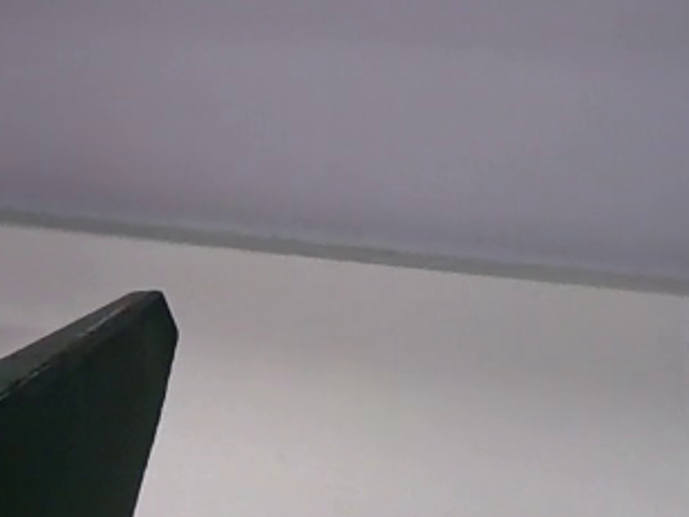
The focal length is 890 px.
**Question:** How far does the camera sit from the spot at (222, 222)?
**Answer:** The spot at (222, 222) sits about 87.3 cm away.

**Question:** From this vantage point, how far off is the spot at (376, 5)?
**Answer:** It's about 66.7 cm away.

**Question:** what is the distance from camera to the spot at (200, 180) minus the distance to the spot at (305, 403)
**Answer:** The spot at (200, 180) is farther by 14.5 cm.

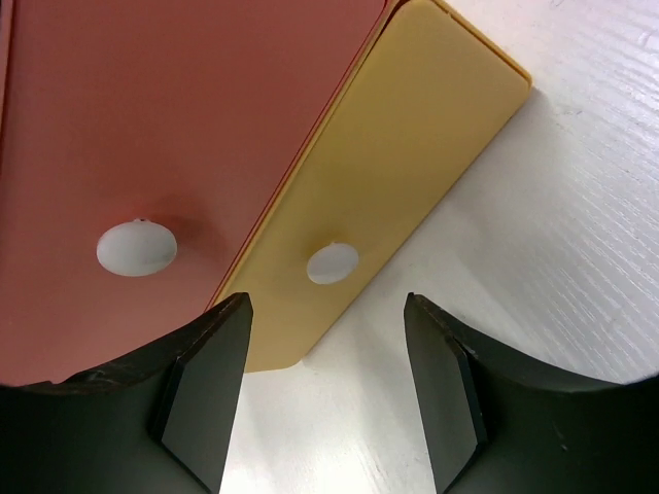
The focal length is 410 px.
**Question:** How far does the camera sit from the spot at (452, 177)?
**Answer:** The spot at (452, 177) sits about 16.0 cm away.

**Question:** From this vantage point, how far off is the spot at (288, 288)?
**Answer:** It's about 17.0 cm away.

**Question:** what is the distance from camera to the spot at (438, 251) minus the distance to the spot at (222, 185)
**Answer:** The spot at (438, 251) is farther by 6.0 cm.

